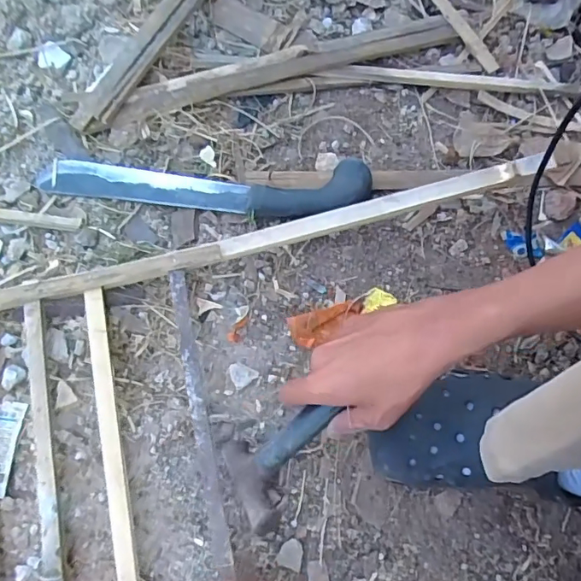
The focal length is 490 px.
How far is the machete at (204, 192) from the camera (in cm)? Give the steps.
Edge pixels: (38, 188), (372, 188)
Actual size ~ 38.0 cm
Apparent size = 372 - 38 = 334 px
Distance = focal length * actual size / apparent size = 490 * 38.0 / 334 = 55.7 cm
